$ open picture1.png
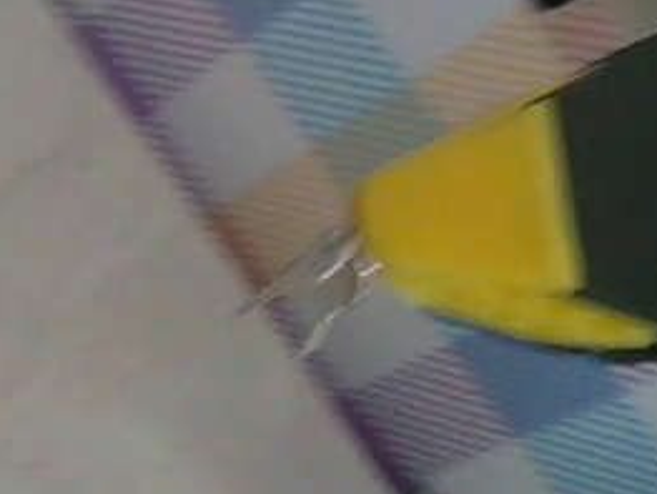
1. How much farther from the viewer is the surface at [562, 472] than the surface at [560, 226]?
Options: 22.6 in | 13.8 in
22.6 in
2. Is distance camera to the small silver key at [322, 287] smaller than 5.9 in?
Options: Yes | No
No
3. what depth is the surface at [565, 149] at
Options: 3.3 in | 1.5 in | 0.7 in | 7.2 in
7.2 in
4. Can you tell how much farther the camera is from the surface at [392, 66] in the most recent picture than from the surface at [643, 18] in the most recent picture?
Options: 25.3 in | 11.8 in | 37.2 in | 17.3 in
17.3 in
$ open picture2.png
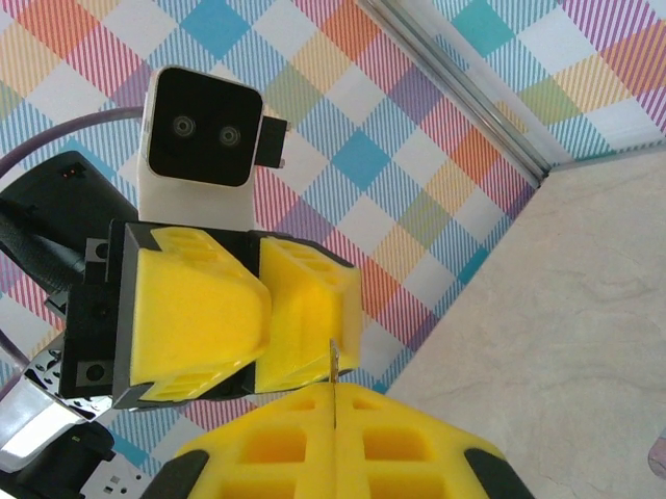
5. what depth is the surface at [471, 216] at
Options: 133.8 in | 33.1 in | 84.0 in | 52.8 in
33.1 in
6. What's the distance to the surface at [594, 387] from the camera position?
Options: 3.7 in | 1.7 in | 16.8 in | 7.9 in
16.8 in
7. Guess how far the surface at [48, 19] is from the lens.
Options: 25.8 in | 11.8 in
25.8 in
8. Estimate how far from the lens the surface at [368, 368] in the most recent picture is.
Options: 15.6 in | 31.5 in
31.5 in
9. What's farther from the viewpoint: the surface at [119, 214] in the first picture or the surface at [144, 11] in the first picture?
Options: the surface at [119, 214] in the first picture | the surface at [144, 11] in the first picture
the surface at [144, 11] in the first picture
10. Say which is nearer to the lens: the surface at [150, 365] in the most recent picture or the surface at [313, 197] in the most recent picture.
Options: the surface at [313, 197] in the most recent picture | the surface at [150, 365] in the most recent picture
the surface at [150, 365] in the most recent picture
